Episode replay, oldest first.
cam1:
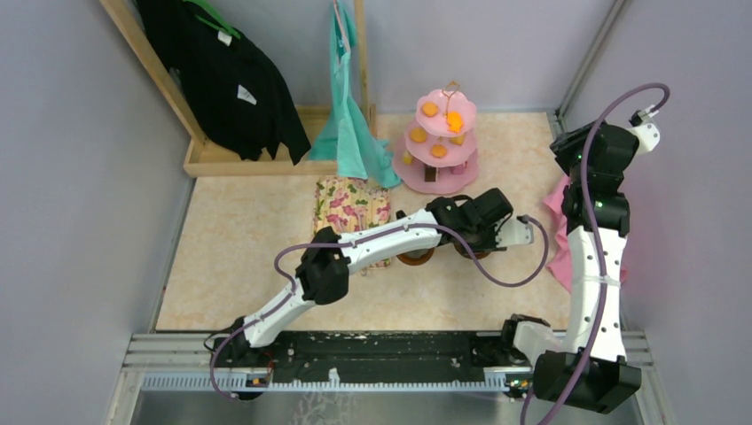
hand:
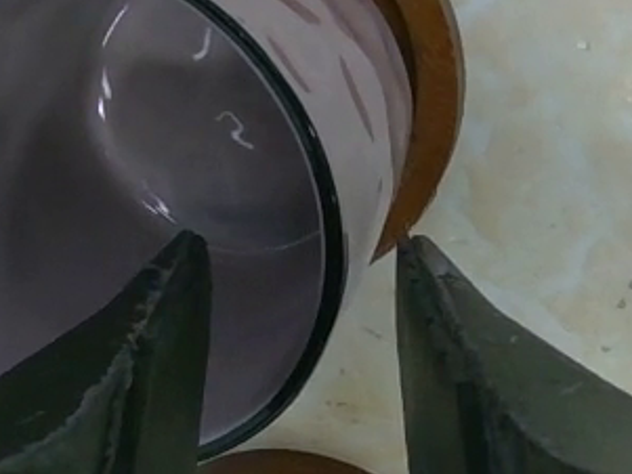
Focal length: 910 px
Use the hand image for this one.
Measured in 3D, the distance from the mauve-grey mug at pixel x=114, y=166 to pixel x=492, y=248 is 94 millimetres.
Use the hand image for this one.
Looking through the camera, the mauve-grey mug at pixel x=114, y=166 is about 213 millimetres away.
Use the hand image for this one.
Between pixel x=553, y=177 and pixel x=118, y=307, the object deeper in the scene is pixel x=553, y=177.
